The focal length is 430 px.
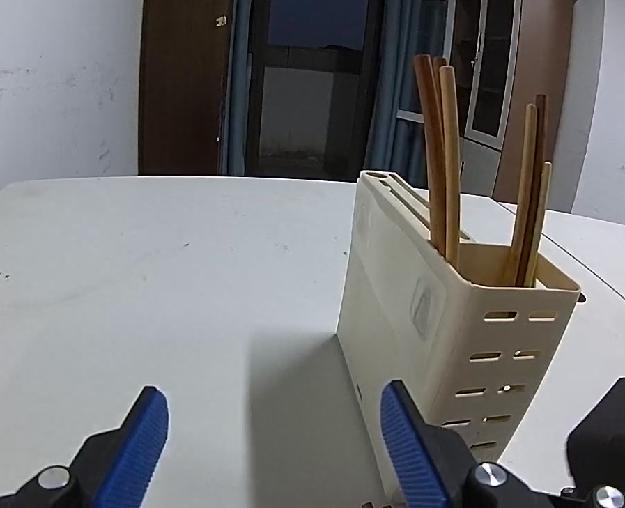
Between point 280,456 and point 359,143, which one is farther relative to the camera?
point 359,143

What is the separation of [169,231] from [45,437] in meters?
0.391

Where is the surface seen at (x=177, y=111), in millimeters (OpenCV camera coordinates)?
(-672, -739, 2029)

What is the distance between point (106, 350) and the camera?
0.336 meters

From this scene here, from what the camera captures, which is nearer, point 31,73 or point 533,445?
point 533,445

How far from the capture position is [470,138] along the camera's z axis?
237.6 cm

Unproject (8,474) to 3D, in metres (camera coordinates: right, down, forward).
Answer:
(-0.196, 0.141, 0.199)

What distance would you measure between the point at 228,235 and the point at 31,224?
1.060 feet

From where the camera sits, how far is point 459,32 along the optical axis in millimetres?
2445

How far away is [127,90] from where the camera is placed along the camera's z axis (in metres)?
1.736

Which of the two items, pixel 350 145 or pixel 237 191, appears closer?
pixel 237 191

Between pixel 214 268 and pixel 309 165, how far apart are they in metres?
2.957

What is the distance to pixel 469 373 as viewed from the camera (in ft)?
0.599

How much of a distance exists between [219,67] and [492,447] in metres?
2.115

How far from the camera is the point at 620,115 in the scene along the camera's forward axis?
5.789 ft

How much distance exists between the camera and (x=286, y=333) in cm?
40.0

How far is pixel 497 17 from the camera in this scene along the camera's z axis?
6.527ft

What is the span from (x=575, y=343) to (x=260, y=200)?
556mm

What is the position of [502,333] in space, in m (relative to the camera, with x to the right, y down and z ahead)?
(0.085, 0.033, 0.175)

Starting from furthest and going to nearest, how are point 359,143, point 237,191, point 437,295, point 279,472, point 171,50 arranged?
point 359,143
point 171,50
point 237,191
point 279,472
point 437,295

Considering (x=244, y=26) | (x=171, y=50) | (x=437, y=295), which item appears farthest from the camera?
(x=244, y=26)

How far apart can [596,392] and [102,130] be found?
1.697 m

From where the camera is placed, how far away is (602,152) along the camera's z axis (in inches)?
72.72
